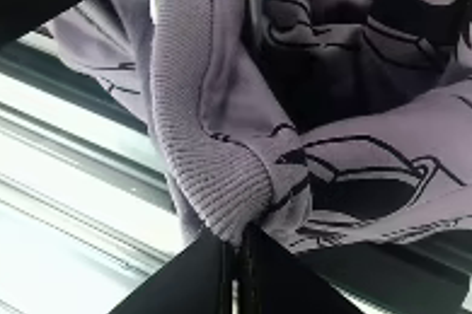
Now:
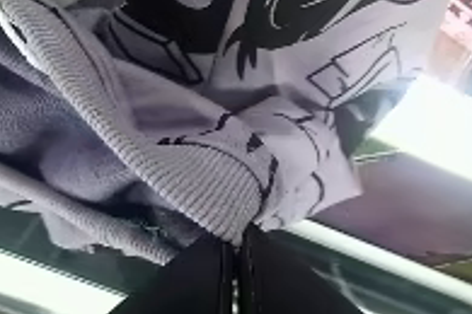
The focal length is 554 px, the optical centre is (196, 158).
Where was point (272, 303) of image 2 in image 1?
on the gripper
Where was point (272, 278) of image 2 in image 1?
on the gripper
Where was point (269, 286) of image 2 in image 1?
on the gripper
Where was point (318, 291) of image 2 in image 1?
on the gripper
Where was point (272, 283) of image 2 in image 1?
on the gripper
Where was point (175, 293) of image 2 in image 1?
on the gripper
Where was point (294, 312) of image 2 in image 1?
on the gripper
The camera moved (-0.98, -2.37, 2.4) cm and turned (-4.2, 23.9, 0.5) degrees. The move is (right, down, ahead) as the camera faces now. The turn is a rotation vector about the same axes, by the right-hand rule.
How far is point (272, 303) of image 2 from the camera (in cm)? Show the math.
Match in image 1: it moves with the camera, so can't triangulate
Depth by eye ~ 11.0 cm
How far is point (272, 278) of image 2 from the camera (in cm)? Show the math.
Match in image 1: it moves with the camera, so can't triangulate
Depth by eye ~ 12.0 cm
